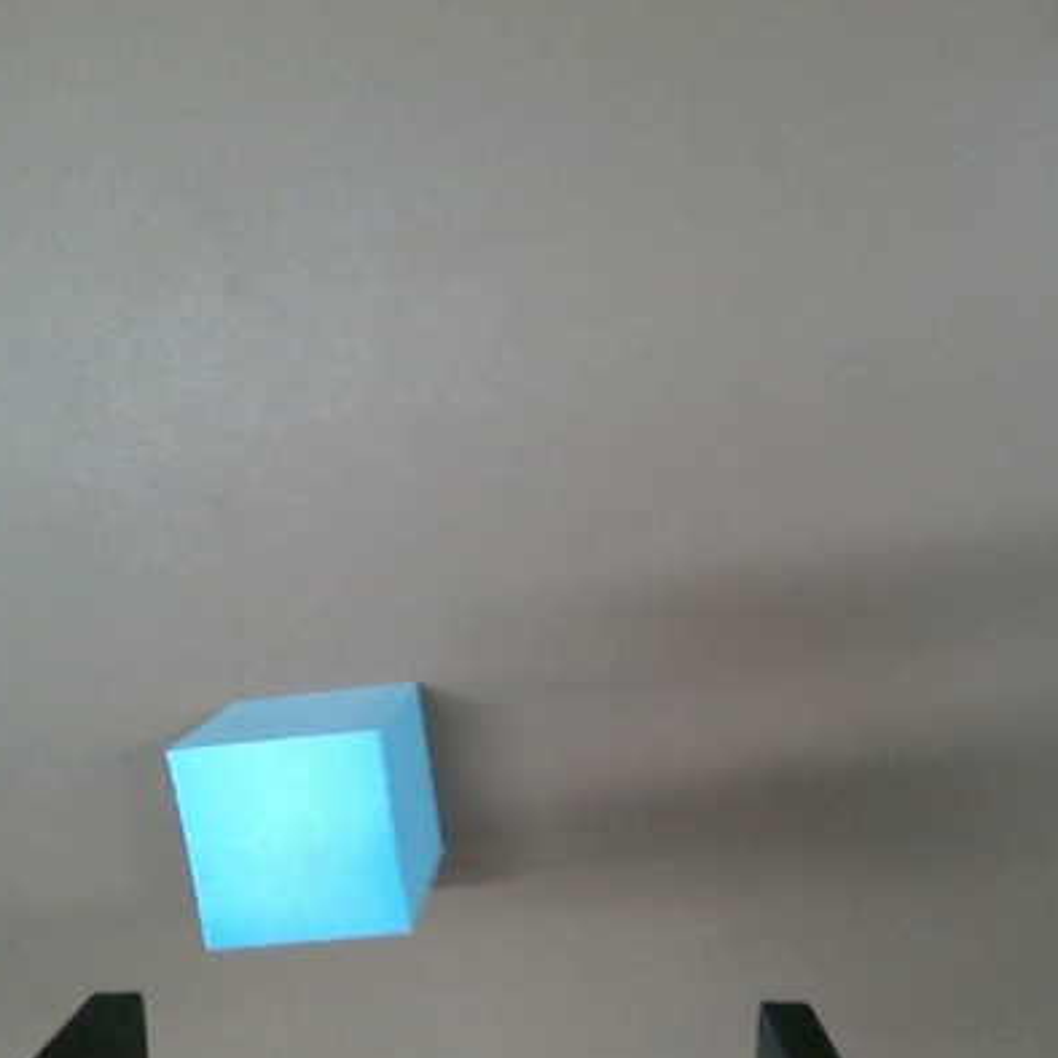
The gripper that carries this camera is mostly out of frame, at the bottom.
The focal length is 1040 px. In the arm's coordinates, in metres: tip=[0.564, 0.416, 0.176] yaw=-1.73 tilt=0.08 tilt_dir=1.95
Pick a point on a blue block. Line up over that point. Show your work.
Blue block: pixel (304, 793)
Where the gripper would land: (531, 739)
Gap right in the picture ≈ -0.055 m
Gap up in the picture ≈ 0.003 m
Picture right, in the arm's axes = (cos(yaw), sin(yaw)) = (cos(-1.73), sin(-1.73)) = (-0.159, -0.987)
Picture up, in the arm's axes = (-sin(yaw), cos(yaw)) = (0.987, -0.159)
Move = gap right × picture right + gap up × picture up = -0.055 × (-0.159, -0.987) + 0.003 × (0.987, -0.159) = (0.012, 0.054) m
New position = tip + move = (0.564, 0.416) + (0.012, 0.054) = (0.576, 0.470) m
Length of the move = √(0.012² + 0.054²) = 0.055 m
Lined up before the move (within 0.02 m)? 0.055 ≥ 0.02, so no
